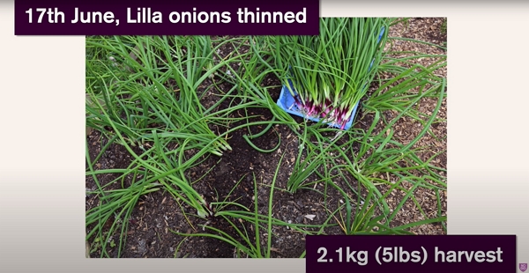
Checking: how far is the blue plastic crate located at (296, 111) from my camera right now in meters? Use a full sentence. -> The distance between the lens and the blue plastic crate located at (296, 111) is 1.89 meters.
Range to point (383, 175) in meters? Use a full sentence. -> The estimated depth of point (383, 175) from the camera is 1.83 meters.
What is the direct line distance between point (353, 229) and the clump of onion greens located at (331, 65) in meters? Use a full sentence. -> Measured point to point, point (353, 229) and the clump of onion greens located at (331, 65) are 0.57 meters apart.
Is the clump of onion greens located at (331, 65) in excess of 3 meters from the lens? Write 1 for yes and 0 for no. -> 0
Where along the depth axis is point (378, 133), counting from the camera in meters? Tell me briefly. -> The camera sees point (378, 133) at a depth of 1.85 meters.
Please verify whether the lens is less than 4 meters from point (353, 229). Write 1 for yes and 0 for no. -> 1
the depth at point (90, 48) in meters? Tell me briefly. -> Point (90, 48) has a depth from the camera of 1.81 meters.
